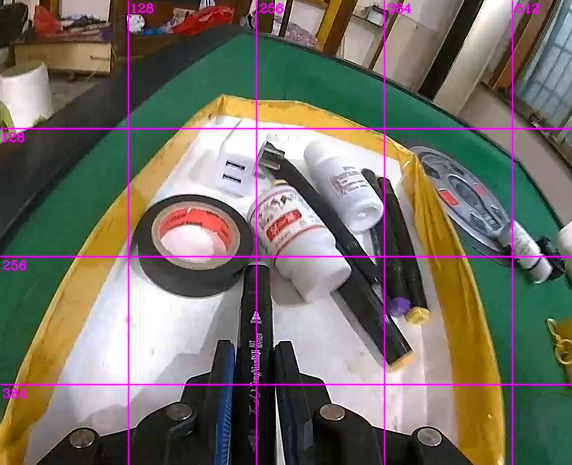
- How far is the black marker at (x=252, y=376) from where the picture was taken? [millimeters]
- around 103 mm
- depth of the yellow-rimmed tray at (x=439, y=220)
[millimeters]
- around 214 mm
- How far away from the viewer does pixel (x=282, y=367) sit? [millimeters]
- around 98 mm
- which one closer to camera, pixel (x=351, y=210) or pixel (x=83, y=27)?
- pixel (x=351, y=210)
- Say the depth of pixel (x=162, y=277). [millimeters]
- around 142 mm
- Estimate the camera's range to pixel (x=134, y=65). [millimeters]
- around 329 mm
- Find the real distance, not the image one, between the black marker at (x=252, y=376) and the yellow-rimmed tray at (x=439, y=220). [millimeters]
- around 176 mm
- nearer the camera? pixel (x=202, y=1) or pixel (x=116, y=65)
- pixel (x=116, y=65)
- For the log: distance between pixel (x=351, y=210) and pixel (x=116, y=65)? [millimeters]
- around 1382 mm
